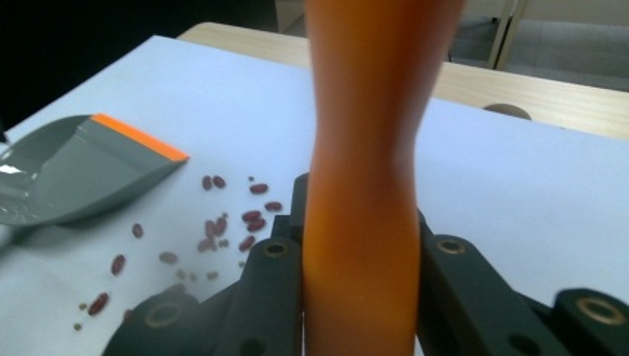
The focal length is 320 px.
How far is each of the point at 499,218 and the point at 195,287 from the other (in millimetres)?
236

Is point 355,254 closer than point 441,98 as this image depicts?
Yes

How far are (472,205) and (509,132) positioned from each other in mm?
93

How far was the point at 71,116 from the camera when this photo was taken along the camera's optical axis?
15.29 inches

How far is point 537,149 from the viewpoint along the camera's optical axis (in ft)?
0.916

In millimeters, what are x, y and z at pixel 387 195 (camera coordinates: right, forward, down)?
(16, 69, 4)

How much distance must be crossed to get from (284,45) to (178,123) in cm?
21.6

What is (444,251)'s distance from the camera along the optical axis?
0.234 ft

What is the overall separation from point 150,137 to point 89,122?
9.7 cm

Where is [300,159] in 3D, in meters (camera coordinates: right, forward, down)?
(-0.013, 0.312, -0.017)

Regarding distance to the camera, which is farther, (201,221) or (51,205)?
(51,205)

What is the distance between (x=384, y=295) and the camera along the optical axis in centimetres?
7.0

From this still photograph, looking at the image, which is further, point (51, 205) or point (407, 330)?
point (51, 205)

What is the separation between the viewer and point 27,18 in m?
0.756

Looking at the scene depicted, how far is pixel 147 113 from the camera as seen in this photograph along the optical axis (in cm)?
40.3

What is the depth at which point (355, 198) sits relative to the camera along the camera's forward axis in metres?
0.069

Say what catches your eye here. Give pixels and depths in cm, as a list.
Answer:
- grey dustpan [70,174]: 34.6 cm

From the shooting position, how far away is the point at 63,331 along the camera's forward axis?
0.237 meters
